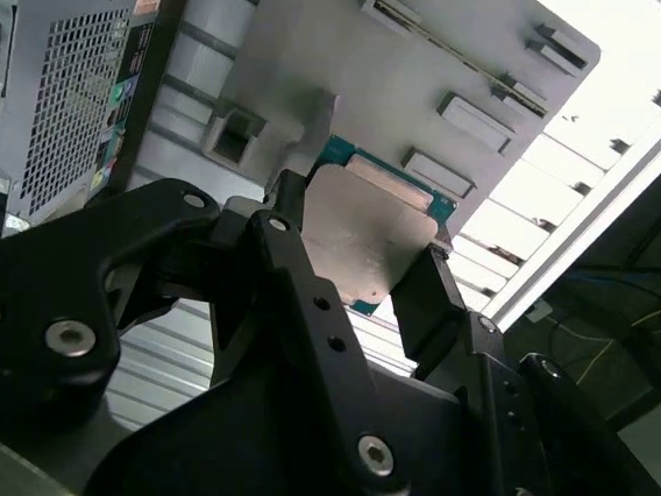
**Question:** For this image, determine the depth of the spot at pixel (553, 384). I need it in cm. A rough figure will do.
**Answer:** 10 cm

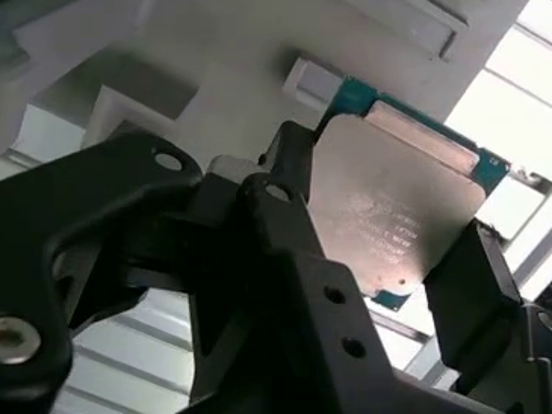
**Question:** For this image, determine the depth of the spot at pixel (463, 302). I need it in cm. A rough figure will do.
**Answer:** 13 cm

